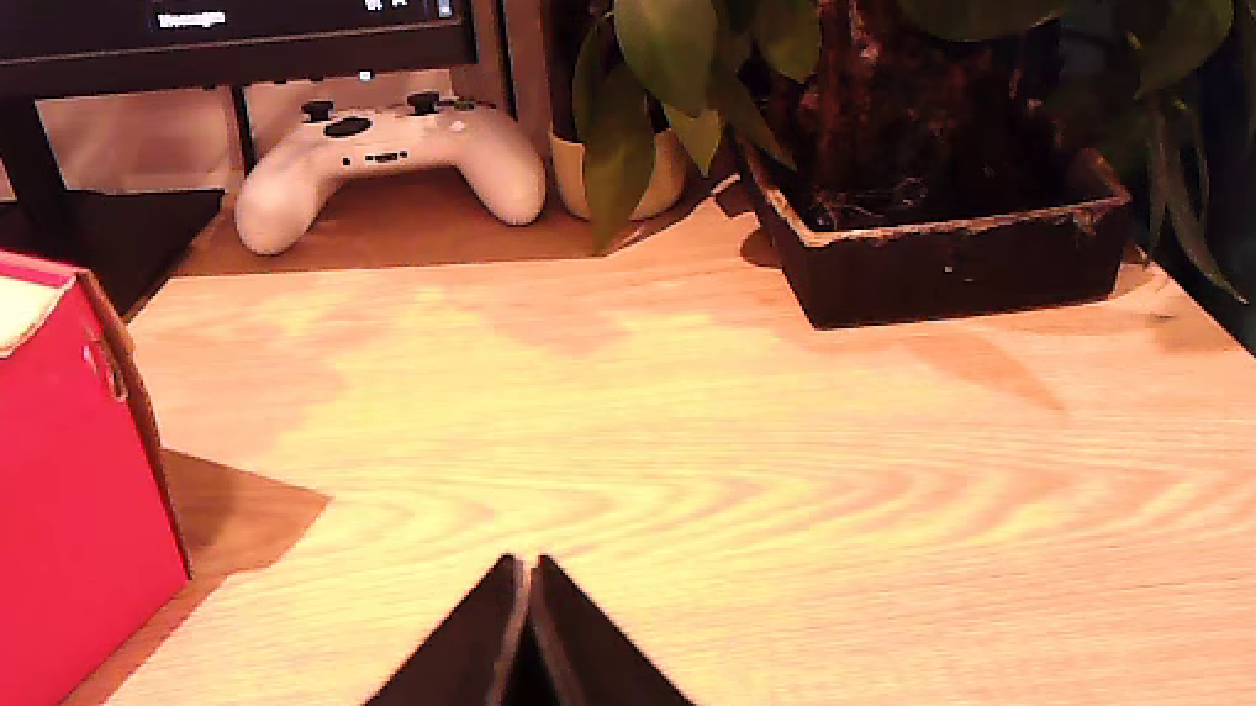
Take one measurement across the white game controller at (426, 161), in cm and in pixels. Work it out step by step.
Real span: about 14.9 cm
Edges: (245, 183), (534, 149)
Span in the image = sqrt((534 - 245)^2 + (183 - 149)^2) = 291 px
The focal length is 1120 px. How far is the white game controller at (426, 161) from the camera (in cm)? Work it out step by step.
Distance from the camera = focal length * real span / span in the image = 1120 * 14.9 / 291 = 57.3 cm
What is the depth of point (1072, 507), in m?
0.339
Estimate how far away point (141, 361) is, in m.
0.494
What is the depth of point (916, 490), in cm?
35.4
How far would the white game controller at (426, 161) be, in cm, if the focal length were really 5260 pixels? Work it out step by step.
Distance from the camera = focal length * real span / span in the image = 5260 * 14.9 / 291 = 269.3 cm
